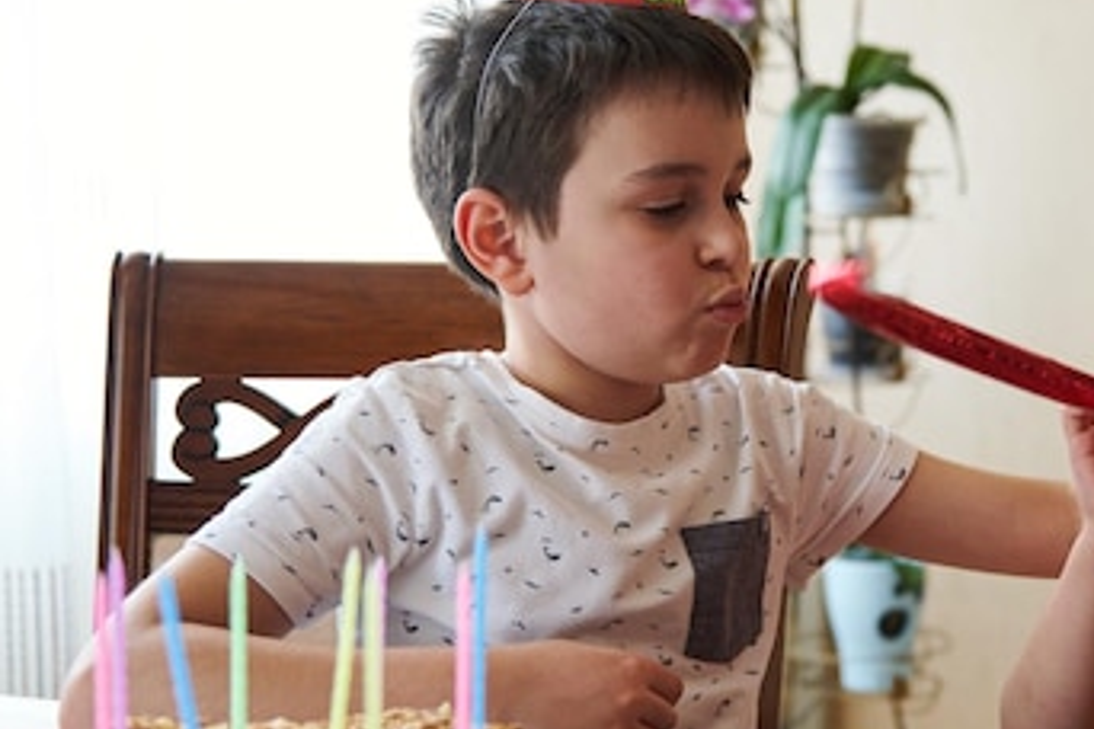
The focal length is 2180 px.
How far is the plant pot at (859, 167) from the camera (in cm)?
300.4
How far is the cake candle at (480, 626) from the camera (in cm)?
80.6
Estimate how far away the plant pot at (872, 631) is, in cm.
312.7
